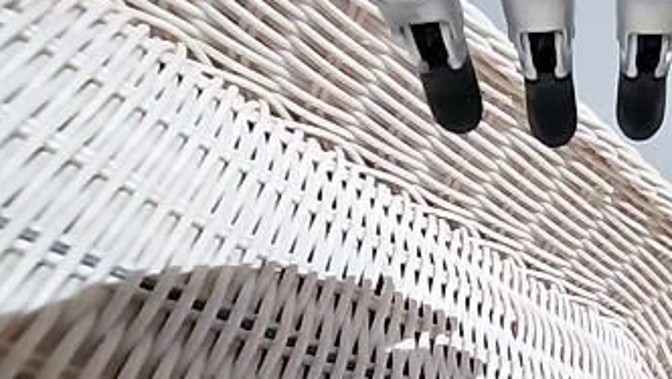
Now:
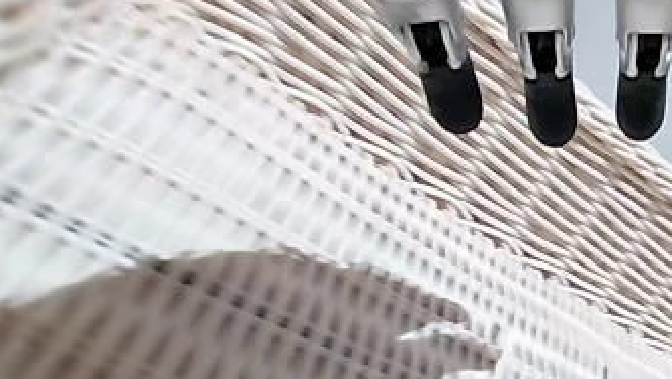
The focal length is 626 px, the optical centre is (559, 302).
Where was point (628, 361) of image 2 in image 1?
[544, 316]
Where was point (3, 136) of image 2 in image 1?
out of view
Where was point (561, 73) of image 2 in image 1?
on the gripper
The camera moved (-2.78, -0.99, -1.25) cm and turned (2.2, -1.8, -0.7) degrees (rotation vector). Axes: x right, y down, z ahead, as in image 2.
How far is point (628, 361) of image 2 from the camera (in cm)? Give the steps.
Match in image 1: (544, 316)
Lens distortion: small
Corrected for the turn = (544, 316) rotated by (-2.2, 1.8, 0.7) degrees = (563, 340)
Parallax in x = 563 - 628 = -65 px
Pixels from centre = 563 - 559 = 4 px
Depth = (focal length * move right - pixels from centre * move ahead) / parallax = (626 * (-2.78) - 4 * (-1.25)) / (-65) = (-1740.28 - (-5)) / (-65) = -1735.28 / (-65) = 26.7 cm
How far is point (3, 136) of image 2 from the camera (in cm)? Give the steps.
Match in image 1: out of view, so can't triangulate
Estimated depth: about 12.9 cm
